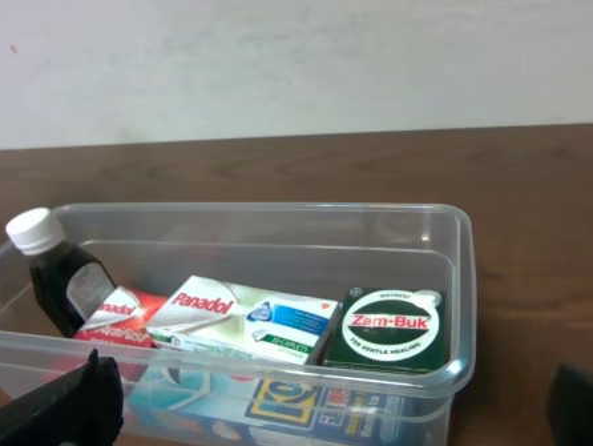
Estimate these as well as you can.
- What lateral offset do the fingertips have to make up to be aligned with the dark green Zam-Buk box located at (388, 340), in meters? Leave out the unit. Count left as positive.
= -0.030
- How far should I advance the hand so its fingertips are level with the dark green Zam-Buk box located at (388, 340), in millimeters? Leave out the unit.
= 123
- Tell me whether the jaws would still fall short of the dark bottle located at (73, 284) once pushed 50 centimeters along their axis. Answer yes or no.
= no
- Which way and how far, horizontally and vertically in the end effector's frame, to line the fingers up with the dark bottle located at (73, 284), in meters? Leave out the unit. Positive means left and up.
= (0.192, -0.090)
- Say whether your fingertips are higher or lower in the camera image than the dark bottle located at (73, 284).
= lower
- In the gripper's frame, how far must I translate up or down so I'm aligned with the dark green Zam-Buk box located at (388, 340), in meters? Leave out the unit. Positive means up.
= -0.080
